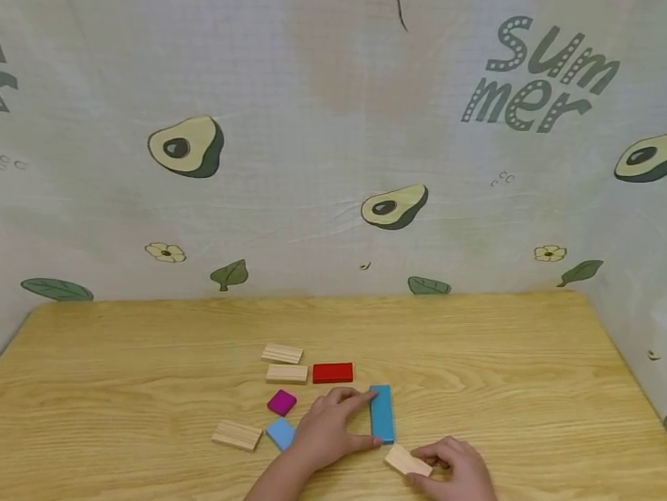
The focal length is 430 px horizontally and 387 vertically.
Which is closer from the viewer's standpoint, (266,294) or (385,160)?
(385,160)

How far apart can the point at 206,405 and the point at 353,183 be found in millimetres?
408

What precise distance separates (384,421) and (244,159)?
0.43m

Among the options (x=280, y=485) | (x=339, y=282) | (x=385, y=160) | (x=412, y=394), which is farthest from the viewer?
(x=339, y=282)

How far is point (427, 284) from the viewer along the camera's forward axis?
782 mm

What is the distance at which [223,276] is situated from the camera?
751 millimetres

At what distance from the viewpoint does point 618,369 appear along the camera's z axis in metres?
0.67

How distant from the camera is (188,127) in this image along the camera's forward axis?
504 millimetres

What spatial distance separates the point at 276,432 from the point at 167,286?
0.34 metres

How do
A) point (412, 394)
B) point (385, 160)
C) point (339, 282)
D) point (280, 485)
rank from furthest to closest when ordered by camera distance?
point (339, 282) → point (412, 394) → point (385, 160) → point (280, 485)

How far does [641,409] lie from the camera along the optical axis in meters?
0.62

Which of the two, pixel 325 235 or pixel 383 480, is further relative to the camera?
pixel 325 235

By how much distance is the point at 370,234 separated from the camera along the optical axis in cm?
66.2

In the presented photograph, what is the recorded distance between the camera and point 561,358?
2.263 ft

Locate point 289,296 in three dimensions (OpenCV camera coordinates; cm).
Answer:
(-8.0, 9.5, 81.8)

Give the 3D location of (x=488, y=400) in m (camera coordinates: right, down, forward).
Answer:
(0.236, 0.254, 0.633)

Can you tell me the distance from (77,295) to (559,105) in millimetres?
829

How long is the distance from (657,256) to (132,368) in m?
0.81

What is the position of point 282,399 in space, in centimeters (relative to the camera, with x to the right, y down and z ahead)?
(-7.3, 24.0, 64.2)

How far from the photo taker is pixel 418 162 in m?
0.55

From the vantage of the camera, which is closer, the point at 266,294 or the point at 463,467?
the point at 463,467

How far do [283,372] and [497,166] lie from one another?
46.2cm

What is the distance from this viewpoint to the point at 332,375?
26.52 inches
